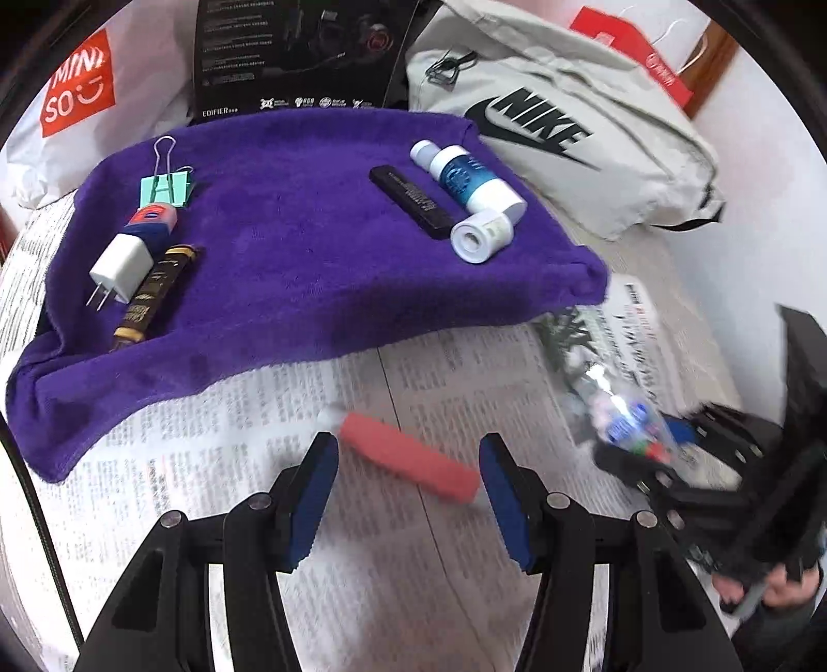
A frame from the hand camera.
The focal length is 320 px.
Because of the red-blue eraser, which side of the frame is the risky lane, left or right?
left

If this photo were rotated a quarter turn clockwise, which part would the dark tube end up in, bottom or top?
top

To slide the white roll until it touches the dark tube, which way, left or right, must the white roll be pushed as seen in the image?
left

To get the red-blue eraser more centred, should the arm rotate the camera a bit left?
yes

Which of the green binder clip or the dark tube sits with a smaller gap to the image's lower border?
the dark tube

